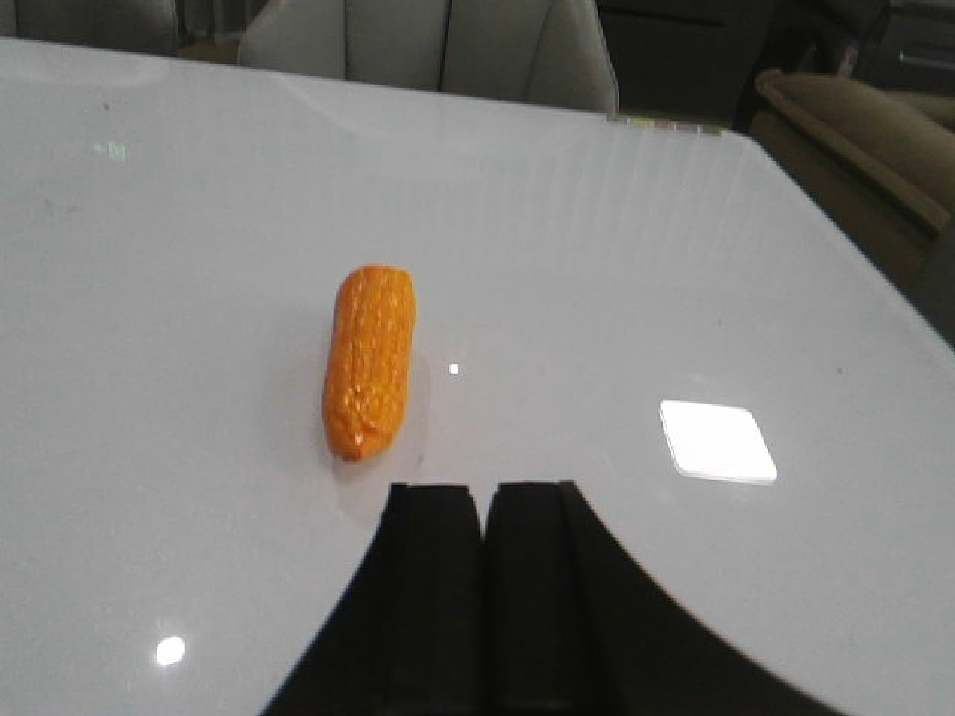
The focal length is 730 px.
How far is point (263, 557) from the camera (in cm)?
29.5
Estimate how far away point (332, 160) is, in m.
0.66
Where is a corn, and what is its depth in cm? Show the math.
Location: (369, 357)
Opposite edges: (328, 359), (410, 367)
Apparent size = sqrt((410 - 328)^2 + (367 - 359)^2) = 82 px
True size: about 4.0 cm
Depth = focal length * true size / apparent size = 730 * 4.0 / 82 = 35.6 cm
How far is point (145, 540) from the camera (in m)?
0.29
